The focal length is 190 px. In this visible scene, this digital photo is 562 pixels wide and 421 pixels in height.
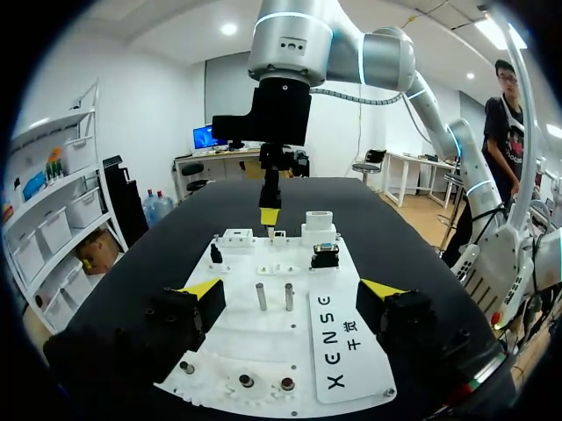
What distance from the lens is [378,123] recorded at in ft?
8.013

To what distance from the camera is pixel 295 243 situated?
1.088 feet

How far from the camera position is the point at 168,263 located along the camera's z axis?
0.912 ft

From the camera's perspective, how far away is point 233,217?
1.481 ft

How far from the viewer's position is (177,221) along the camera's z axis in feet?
1.437

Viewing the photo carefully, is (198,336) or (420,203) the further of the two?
(420,203)

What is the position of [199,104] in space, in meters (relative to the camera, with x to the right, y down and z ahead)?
(-1.588, -1.937, 2.572)

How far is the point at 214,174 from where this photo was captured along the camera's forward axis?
9.099 ft

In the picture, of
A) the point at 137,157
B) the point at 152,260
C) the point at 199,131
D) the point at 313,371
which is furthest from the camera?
the point at 199,131

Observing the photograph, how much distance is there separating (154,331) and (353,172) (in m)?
3.127

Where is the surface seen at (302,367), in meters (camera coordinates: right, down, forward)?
(0.012, 0.145, 0.131)

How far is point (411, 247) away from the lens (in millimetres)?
301

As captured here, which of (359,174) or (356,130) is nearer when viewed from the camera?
(356,130)

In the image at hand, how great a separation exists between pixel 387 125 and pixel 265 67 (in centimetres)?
285.9

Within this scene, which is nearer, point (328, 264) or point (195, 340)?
point (195, 340)

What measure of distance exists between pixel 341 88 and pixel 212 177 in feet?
8.173

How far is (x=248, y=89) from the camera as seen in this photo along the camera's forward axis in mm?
2521

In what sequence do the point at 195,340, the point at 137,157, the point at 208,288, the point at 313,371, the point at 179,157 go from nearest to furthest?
the point at 195,340, the point at 208,288, the point at 313,371, the point at 137,157, the point at 179,157

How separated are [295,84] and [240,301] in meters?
0.263

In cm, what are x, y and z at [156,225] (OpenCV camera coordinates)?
(-36.4, 3.2, 41.2)

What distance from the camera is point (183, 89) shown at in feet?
6.802

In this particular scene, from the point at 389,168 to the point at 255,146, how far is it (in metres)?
2.082

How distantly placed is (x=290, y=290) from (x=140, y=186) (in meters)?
2.365
